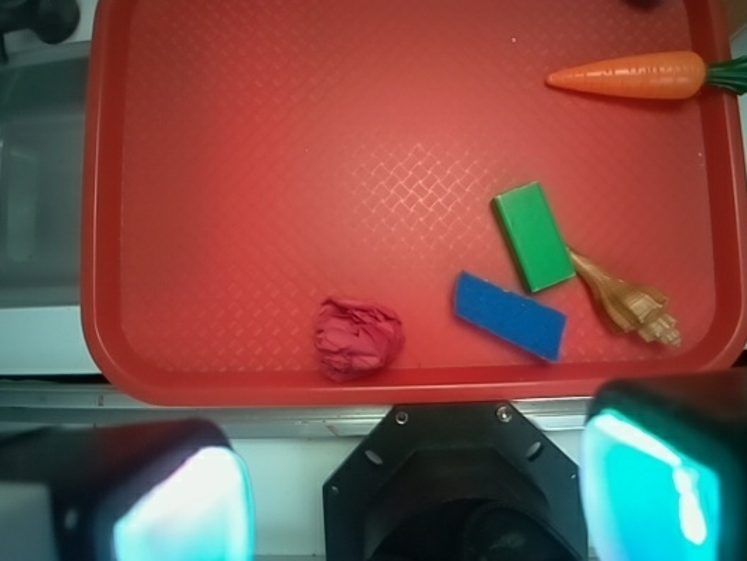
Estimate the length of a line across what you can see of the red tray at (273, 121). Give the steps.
Actual size ≈ 41.7 cm
Opposite edges: (85, 172), (744, 172)
Size in the image = 744 - 85 = 659 px
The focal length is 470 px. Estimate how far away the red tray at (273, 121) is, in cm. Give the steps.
Depth = focal length * actual size / size in the image = 470 * 41.7 / 659 = 29.7 cm
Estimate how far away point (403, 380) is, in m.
0.279
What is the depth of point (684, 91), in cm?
28.6
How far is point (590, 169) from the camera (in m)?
0.299
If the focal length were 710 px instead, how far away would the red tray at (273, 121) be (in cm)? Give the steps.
Depth = focal length * actual size / size in the image = 710 * 41.7 / 659 = 44.9 cm
